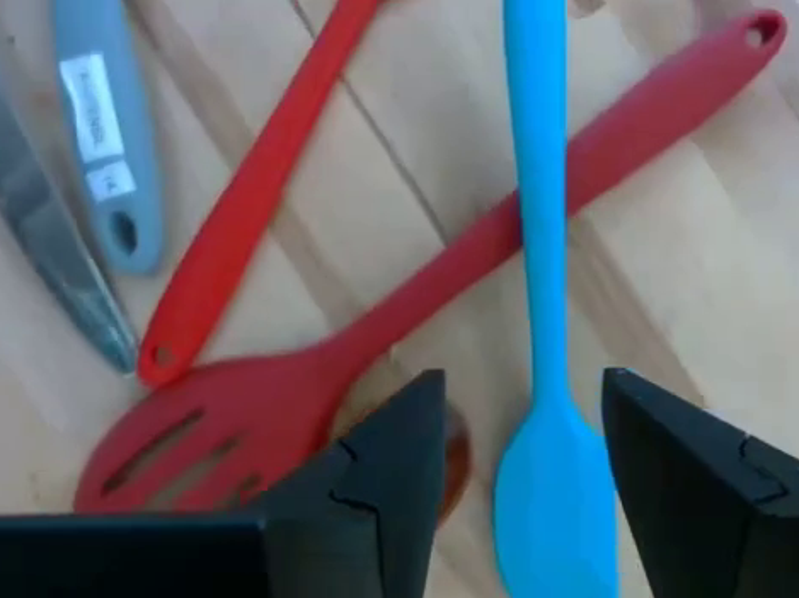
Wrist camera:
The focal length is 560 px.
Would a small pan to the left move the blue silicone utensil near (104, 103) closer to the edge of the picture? No.
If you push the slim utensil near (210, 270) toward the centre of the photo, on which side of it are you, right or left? Left.
